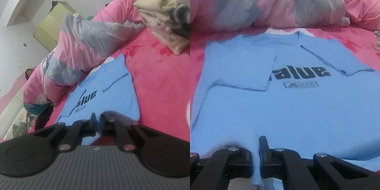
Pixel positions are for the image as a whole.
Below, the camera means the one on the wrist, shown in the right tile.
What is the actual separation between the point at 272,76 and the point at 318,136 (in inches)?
6.99

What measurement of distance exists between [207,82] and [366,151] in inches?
11.87

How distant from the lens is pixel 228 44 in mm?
506

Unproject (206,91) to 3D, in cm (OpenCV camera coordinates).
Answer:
(-14.3, -0.7, 33.4)

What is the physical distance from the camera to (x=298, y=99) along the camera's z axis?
1.202 ft

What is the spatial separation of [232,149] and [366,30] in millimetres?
964

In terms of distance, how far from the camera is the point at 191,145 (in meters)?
0.238

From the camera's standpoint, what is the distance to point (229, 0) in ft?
1.489

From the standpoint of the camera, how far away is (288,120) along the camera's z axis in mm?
318

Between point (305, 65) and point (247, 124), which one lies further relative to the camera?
point (305, 65)

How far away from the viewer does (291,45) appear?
0.564m

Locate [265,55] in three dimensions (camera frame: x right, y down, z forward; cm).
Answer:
(-4.8, -10.1, 48.9)

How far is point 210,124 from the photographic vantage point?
0.279m

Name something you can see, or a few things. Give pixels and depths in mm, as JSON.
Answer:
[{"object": "light blue T-shirt", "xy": [294, 115], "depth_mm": 332}]

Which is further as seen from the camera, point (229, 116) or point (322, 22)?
point (322, 22)

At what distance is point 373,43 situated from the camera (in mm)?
746

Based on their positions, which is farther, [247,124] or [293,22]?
[293,22]

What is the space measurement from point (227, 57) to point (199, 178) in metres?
0.414
